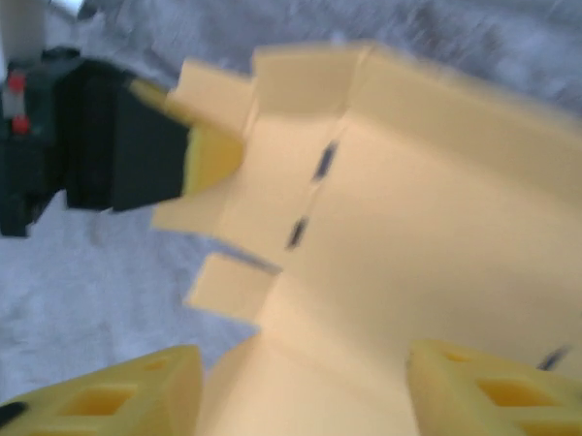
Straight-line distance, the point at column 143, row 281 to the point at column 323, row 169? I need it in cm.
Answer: 17.9 cm
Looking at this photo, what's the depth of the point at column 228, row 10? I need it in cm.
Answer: 40.1 cm
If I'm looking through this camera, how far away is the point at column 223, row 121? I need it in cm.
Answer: 20.1 cm
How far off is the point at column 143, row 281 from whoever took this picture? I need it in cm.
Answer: 28.8 cm
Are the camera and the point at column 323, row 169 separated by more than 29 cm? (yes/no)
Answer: no
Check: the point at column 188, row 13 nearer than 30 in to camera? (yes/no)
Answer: yes
